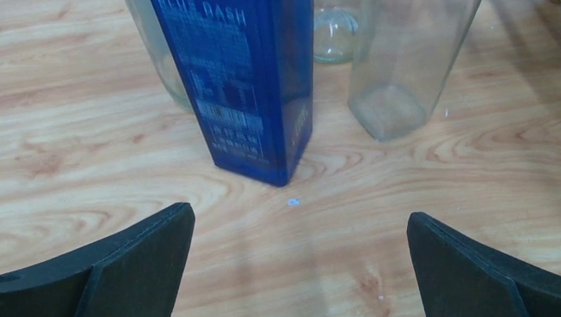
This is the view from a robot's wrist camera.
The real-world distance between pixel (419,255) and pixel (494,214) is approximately 14.9 centimetres.
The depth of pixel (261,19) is 15.1 centimetres.
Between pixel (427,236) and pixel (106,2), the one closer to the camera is pixel (427,236).
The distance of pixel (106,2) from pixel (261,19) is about 32.6 centimetres.
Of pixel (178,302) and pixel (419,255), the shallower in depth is pixel (419,255).
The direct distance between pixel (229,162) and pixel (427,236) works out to 16.5 centimetres.
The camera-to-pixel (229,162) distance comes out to 26.2 centimetres.
